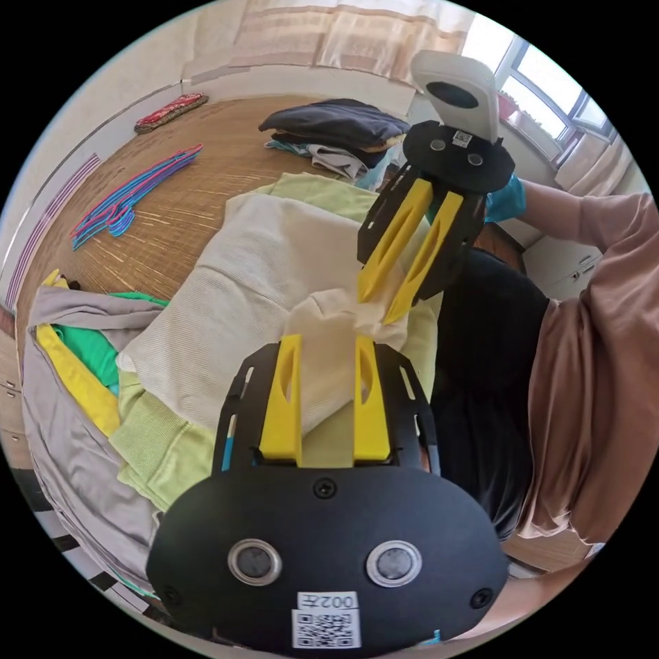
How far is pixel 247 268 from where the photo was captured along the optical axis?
7.79 inches

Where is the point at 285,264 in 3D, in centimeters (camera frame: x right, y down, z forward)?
(-4.8, -7.0, 20.4)

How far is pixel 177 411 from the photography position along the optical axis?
0.432 feet

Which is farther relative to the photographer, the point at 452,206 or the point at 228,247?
the point at 228,247

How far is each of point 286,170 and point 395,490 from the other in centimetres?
51.2

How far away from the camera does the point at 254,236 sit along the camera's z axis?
205 millimetres

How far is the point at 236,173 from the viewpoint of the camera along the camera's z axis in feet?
1.091

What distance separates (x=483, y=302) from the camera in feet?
0.673

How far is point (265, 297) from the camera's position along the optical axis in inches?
7.43

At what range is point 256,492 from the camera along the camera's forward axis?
0.139 feet

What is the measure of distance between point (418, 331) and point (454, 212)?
11.8 centimetres

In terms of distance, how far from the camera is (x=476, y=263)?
0.727 feet

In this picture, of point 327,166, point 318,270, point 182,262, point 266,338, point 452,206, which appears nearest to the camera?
point 452,206

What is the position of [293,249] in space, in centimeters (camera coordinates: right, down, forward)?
(-4.0, -9.0, 21.0)

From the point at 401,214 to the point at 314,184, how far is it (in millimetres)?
266

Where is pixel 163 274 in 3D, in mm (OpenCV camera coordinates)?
(-260, -88, 236)

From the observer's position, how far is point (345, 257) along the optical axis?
0.677 feet

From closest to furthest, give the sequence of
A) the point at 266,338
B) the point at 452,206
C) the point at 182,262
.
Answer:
1. the point at 452,206
2. the point at 266,338
3. the point at 182,262

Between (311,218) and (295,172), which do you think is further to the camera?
(295,172)

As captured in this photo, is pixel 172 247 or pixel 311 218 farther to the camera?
pixel 172 247

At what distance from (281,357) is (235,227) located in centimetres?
19.8

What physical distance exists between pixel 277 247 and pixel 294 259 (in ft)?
0.086

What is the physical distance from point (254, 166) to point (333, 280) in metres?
0.401
